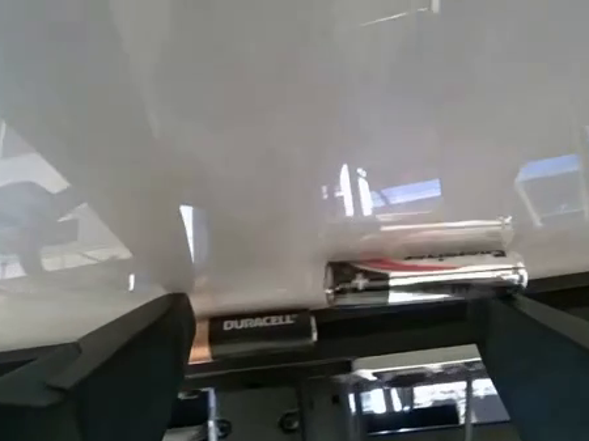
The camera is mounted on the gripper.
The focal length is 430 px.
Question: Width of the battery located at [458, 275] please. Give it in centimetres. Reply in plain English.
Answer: Close to 1.1 centimeters.

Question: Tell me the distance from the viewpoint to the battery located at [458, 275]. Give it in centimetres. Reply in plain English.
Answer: About 9.3 centimeters from the camera.

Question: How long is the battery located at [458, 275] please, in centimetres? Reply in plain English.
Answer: About 4.4 centimeters.

